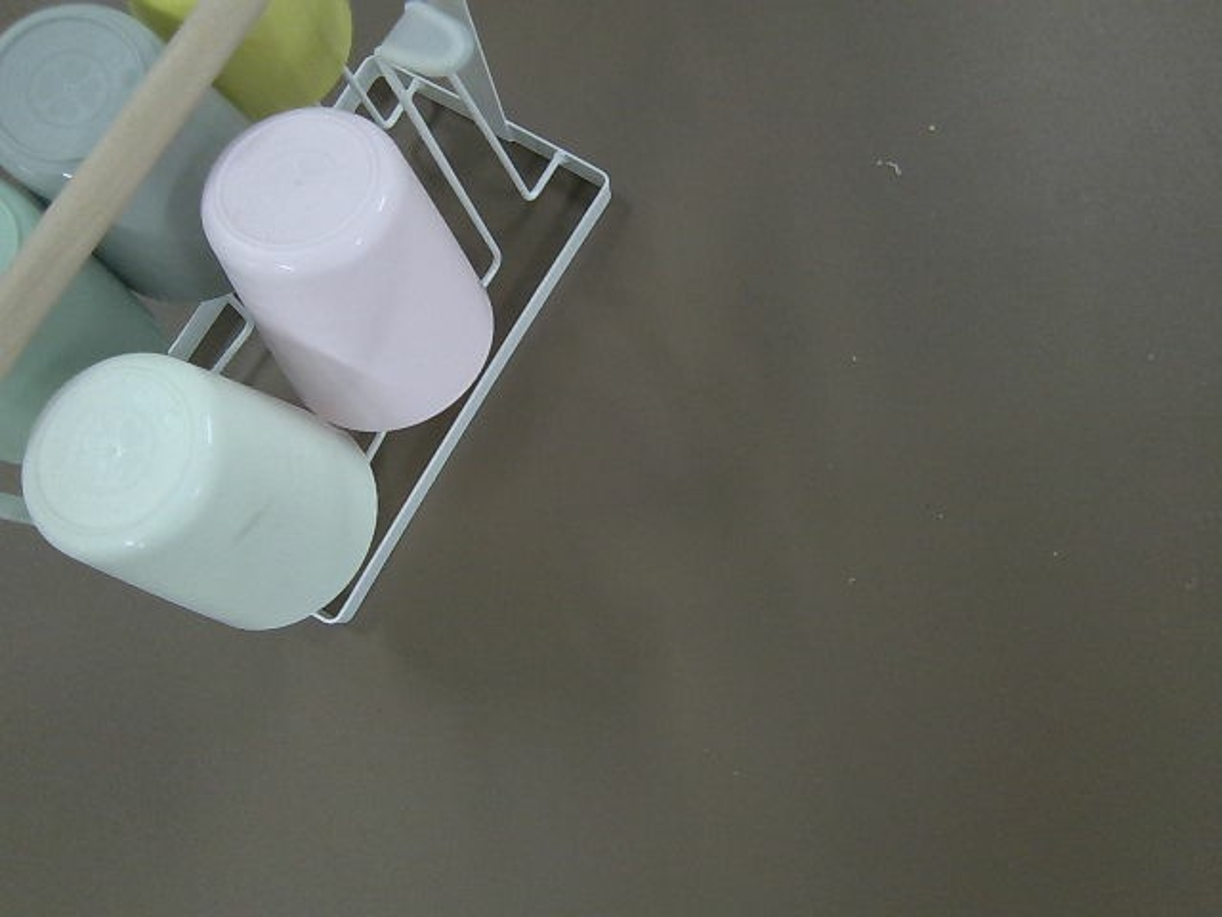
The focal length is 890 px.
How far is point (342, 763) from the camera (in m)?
0.367
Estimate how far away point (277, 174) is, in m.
0.241
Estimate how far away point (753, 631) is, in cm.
36.8
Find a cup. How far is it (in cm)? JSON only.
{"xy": [197, 488], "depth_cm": 22.6}
